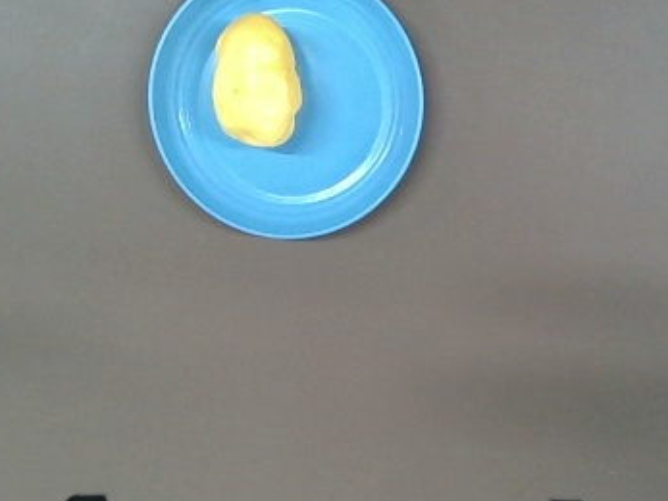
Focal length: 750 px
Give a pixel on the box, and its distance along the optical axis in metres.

Not in view.

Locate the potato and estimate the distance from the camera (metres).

x=255, y=81, 0.514 m

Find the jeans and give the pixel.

Not in view.

